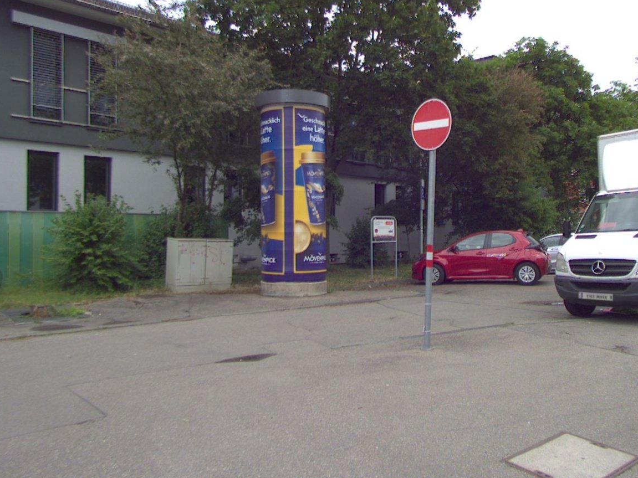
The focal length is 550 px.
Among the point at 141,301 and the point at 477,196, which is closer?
the point at 141,301

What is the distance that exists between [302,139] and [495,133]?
31.7 ft

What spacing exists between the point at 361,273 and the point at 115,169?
26.7 feet

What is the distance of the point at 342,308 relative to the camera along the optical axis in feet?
32.9

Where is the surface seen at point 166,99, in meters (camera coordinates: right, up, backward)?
(-3.11, 2.75, -11.39)

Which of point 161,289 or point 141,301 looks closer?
point 141,301

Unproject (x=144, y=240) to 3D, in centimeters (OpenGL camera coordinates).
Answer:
(-437, -4, -1413)

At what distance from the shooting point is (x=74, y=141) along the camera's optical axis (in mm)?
16199

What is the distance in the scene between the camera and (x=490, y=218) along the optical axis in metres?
22.3

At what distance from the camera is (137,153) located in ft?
57.6

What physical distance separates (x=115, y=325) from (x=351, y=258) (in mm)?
12408

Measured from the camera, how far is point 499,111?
18045 mm

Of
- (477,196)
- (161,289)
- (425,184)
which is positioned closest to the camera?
(161,289)

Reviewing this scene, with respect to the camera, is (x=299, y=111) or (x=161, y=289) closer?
(x=299, y=111)

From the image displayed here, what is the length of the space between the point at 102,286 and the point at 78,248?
35.9 inches

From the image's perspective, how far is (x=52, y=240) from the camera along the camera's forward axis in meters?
12.7

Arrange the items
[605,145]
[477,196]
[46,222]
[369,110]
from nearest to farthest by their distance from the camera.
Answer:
[605,145] → [46,222] → [369,110] → [477,196]

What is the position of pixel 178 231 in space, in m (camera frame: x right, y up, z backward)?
(-3.52, 0.19, -14.09)

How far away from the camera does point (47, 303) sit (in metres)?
10.5

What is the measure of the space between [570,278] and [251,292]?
260 inches

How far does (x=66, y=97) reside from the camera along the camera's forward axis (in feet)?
52.7

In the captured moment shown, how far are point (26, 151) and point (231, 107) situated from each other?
24.6 feet

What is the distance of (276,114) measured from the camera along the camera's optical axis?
11426 mm
